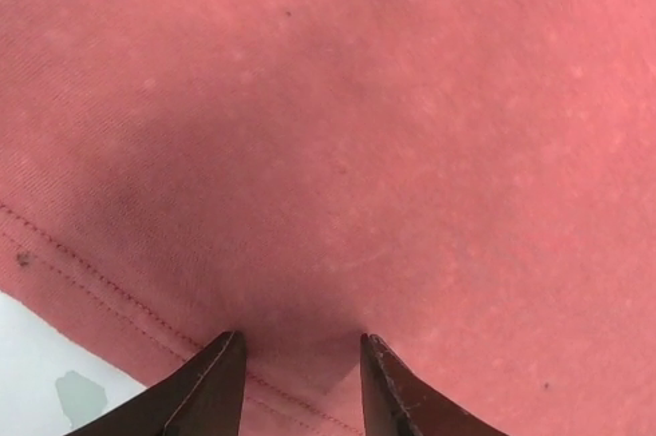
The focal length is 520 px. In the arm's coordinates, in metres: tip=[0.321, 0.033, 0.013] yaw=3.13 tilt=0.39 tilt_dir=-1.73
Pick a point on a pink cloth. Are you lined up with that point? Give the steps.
Pink cloth: at (457, 145)
Spot straight below the gripper: (300, 331)
Gap right in the picture ~ 0.042 m
Gap up in the picture ~ 0.053 m
Picture right, in the arm's axes = (cos(yaw), sin(yaw)) = (cos(3.13), sin(3.13)) = (-1.000, 0.012)
Picture up, in the arm's axes = (-sin(yaw), cos(yaw)) = (-0.012, -1.000)
Move = gap right * picture right + gap up * picture up = 0.042 * (-1.000, 0.012) + 0.053 * (-0.012, -1.000) = (-0.043, -0.052) m
Goal = tip + move = (0.321, 0.033) + (-0.043, -0.052) = (0.278, -0.019) m
Length of the move = sqrt((-0.043)**2 + (-0.052)**2) = 0.067 m
Lined up (within 0.02 m)? 0.067 >= 0.02, so no
